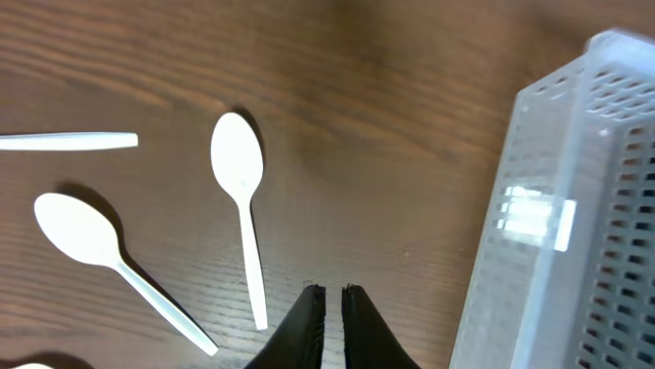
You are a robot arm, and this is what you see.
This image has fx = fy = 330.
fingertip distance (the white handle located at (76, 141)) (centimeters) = 25.3
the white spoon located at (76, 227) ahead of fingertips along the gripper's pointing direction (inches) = 5.1
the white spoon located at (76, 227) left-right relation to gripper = left
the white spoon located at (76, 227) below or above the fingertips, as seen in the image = above
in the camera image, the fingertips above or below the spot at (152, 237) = below
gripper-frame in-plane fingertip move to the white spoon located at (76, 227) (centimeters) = left: 18.5 and down: 6.1
